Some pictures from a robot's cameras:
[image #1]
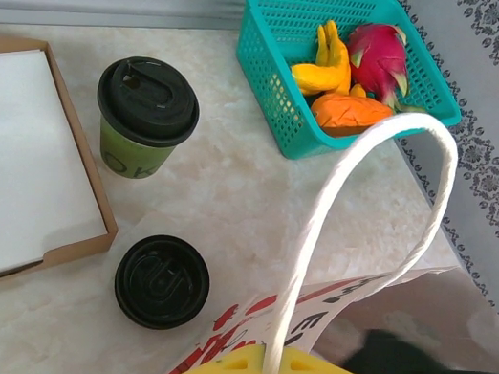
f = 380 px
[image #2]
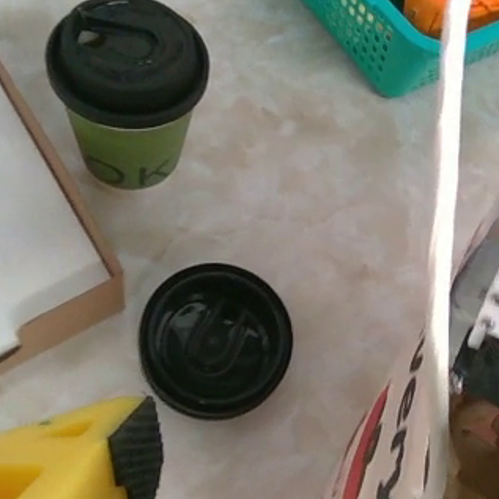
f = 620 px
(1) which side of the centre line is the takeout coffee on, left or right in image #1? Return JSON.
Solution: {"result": "left"}
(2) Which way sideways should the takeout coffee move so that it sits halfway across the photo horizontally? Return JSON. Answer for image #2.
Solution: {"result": "right"}
